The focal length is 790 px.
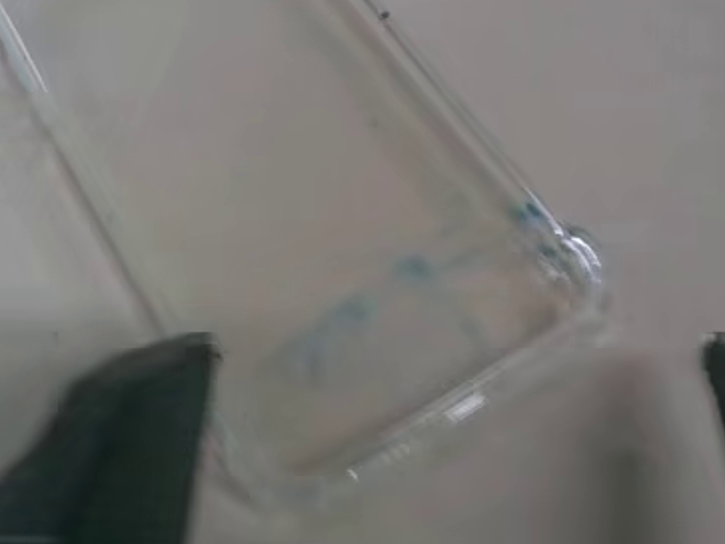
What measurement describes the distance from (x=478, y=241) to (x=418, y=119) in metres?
0.025

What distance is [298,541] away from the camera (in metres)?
0.101

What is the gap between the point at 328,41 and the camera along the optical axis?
142 mm

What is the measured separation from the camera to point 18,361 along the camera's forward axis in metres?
0.118

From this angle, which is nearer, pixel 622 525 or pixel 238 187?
pixel 622 525

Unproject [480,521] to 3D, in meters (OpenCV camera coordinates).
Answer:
(0.016, 0.033, 0.102)

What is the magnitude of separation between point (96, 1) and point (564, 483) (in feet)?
0.388

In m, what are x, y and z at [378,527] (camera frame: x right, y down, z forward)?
(0.002, 0.034, 0.102)

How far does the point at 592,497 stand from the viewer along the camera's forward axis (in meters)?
0.102

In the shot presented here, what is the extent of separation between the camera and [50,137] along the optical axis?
13.6cm

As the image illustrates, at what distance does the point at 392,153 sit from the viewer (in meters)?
0.130

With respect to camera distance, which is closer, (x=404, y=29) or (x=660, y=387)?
(x=660, y=387)

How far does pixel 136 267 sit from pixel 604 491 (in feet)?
0.251

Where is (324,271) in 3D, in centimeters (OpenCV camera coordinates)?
(-0.6, 0.0, 12.1)

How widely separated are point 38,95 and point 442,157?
0.235 ft

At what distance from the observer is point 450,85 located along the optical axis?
0.135 metres

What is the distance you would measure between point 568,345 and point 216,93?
0.074 metres

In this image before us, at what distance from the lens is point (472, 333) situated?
0.114 m

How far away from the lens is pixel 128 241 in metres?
0.126

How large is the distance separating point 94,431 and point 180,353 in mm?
22
